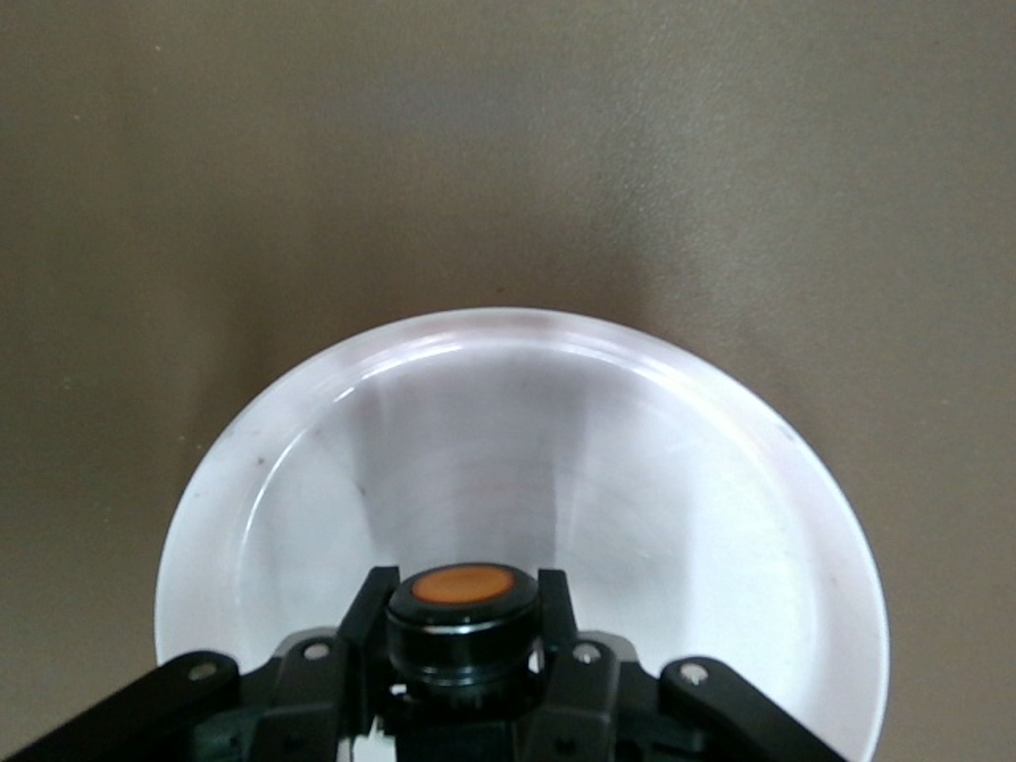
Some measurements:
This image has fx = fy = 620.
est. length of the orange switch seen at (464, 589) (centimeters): 2.6
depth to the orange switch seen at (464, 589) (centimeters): 14.6
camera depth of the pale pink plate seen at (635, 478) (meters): 0.157
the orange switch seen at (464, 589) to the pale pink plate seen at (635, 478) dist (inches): 2.0
